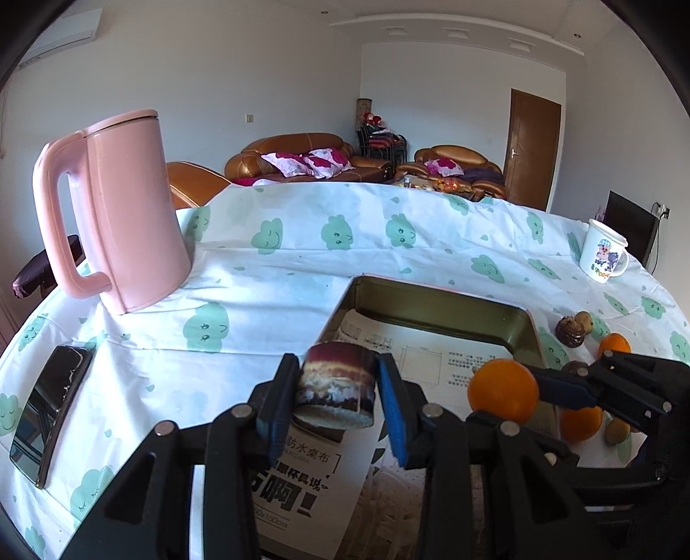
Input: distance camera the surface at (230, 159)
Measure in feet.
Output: Around 7.5 ft.
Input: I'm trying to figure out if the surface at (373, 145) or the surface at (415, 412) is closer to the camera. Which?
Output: The surface at (415, 412).
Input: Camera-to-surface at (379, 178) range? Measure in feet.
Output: Around 10.1 ft.
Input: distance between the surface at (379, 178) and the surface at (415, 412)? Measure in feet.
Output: Around 11.2 ft.
